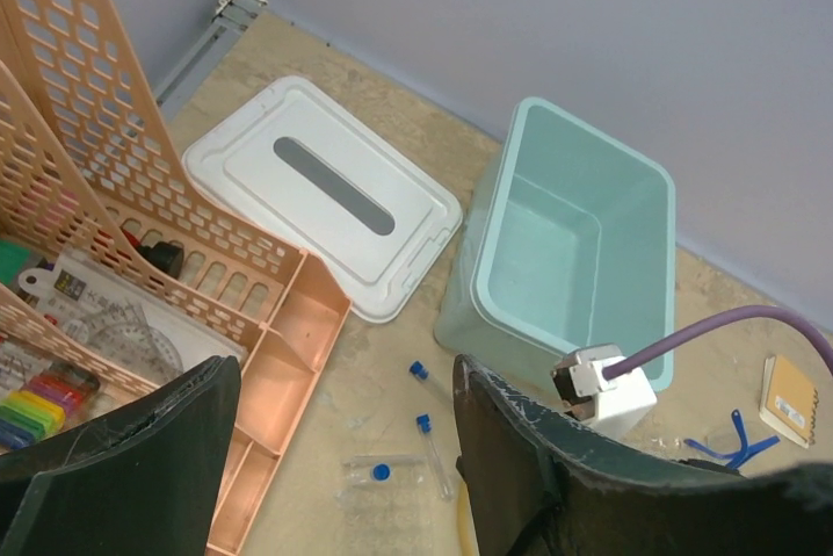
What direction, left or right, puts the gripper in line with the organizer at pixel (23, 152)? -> Pretty sure it's left.
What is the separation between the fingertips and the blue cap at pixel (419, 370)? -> Approximately 15.5 in.
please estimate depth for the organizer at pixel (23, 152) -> Around 12.2 in.
